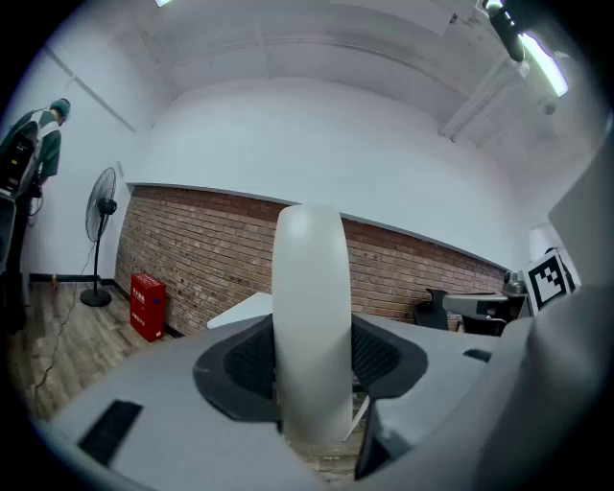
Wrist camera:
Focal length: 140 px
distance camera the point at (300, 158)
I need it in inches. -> 39.5 inches
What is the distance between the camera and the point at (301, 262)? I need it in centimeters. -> 10.1 centimeters
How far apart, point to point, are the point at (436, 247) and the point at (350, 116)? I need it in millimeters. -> 1448 millimeters
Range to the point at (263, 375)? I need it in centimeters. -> 7.9 centimeters
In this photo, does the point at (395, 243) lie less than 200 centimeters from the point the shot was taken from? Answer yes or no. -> yes
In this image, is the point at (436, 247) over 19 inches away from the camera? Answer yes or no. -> yes
